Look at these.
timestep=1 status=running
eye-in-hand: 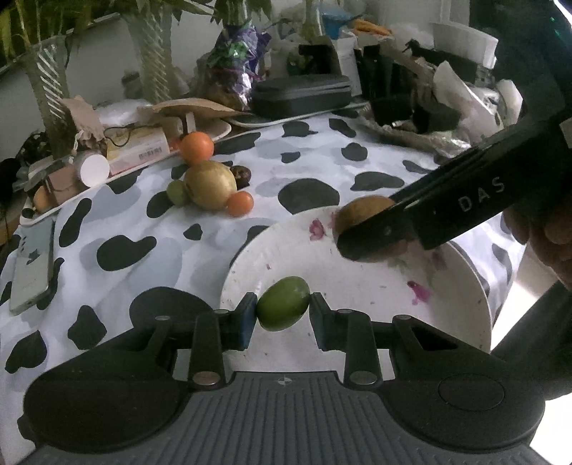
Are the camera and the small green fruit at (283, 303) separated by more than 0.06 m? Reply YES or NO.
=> YES
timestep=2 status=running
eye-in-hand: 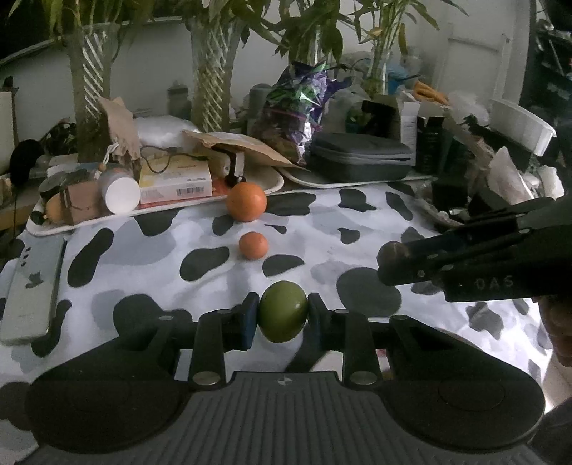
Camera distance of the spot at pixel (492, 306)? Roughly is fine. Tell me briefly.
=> 0.25 m or so.
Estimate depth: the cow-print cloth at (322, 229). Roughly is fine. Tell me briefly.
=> About 0.34 m.
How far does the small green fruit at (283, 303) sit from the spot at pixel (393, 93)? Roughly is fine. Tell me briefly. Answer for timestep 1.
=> Looks like 0.65 m.
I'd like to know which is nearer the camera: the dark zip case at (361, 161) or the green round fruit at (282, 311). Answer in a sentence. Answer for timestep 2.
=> The green round fruit sits closer.
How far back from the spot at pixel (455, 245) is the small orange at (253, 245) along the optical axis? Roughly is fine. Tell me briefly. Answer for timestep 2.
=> Approximately 0.11 m.
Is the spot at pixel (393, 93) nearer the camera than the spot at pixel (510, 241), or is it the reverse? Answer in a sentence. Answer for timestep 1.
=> The spot at pixel (510, 241) is nearer.
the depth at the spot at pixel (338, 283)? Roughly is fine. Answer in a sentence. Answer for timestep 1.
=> It's roughly 0.21 m from the lens.
